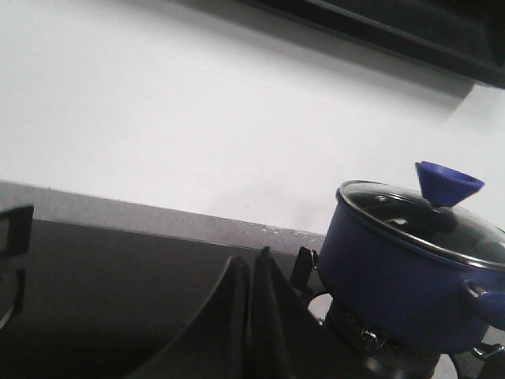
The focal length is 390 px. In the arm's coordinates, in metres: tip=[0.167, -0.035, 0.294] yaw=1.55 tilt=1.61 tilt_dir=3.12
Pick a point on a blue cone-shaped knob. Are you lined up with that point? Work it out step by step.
Blue cone-shaped knob: pixel (449, 184)
Spot straight below the gripper: below the picture
Error right in the picture: about 0.175 m
Error up in the picture: about 0.206 m
Picture right, in the arm's axes = (cos(yaw), sin(yaw)) = (cos(1.55), sin(1.55)) = (0.021, 1.000)
Picture up, in the arm's axes = (-sin(yaw), cos(yaw)) = (-1.000, 0.021)
Move = error right * picture right + error up * picture up = 0.175 * (0.021, 1.000) + 0.206 * (-1.000, 0.021) = (-0.202, 0.179) m
Goal = tip + move = (0.167, -0.035) + (-0.202, 0.179) = (-0.035, 0.144) m
Distance to move = sqrt((-0.202)^2 + 0.179^2) = 0.270 m
Lined up (within 0.02 m)? 0.270 >= 0.02, so no
